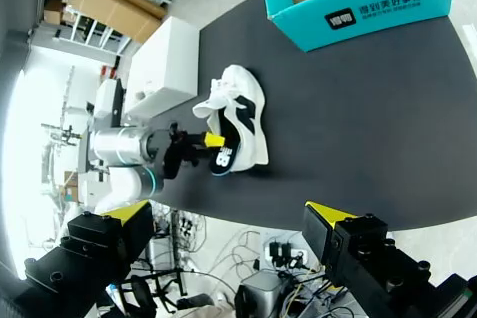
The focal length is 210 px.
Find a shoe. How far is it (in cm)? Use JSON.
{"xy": [233, 107], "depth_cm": 46.7}
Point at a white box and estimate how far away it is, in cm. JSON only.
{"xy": [162, 79], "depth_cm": 64.6}
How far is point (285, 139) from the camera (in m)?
0.478
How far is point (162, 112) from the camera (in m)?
0.899
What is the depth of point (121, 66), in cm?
463.6
